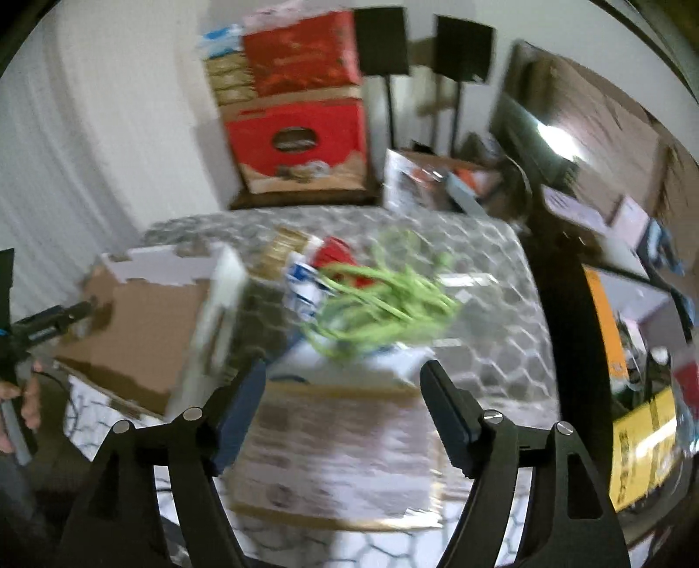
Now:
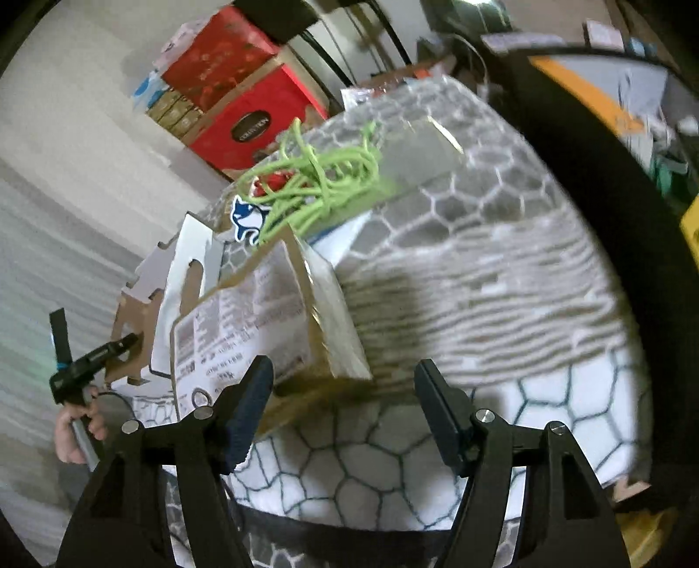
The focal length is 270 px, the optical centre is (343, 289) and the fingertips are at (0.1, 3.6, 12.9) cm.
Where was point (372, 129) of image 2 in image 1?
[447, 261]
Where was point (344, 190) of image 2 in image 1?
[418, 321]
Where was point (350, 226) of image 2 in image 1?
[408, 354]
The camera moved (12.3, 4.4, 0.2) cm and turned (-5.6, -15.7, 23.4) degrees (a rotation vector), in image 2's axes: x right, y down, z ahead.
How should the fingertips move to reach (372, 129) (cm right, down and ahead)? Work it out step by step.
In image 1: (447, 261)
Lens distortion: noticeable, but triangulation still works here
With the camera's turn undone = (447, 261) rotated by (5.6, 15.7, -23.4) degrees = (516, 165)
Shift in x = 516 - 372 = 144 px
Pixels from centre = 516 - 343 = 173 px
Depth = (focal length * move right - pixels from centre * move ahead) / shift = (270 * 12.3 - 173 * 0.2) / 144 = (3321 - 34.6) / 144 = 3286.4 / 144 = 22.8 cm
Right of the camera: about 2.9 cm
Down from the camera: about -15.6 cm
From the fingertips = (right, down, depth) - fingertips = (2.9, -15.6, 22.8) - (0.1, 3.6, 12.9) = (2.8, -19.2, 9.9) cm
Between the fingers? no
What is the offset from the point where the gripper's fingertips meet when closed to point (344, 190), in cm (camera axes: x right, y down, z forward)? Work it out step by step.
In image 1: (418, 321)
Lens distortion: small
With the camera's turn undone = (418, 321) rotated by (5.6, 15.7, -23.4) degrees = (507, 245)
Shift in x = 507 - 344 = 163 px
Pixels from centre = 507 - 343 = 164 px
Depth = (focal length * move right - pixels from centre * move ahead) / shift = (270 * 12.3 - 164 * 0.2) / 163 = (3321 - 32.8) / 163 = 3288.2 / 163 = 20.2 cm
Right of the camera: about 0.1 cm
Down from the camera: about -7.8 cm
From the fingertips = (right, down, depth) - fingertips = (0.1, -7.8, 20.2) - (0.1, 3.6, 12.9) = (0.0, -11.4, 7.3) cm
Between the fingers? no
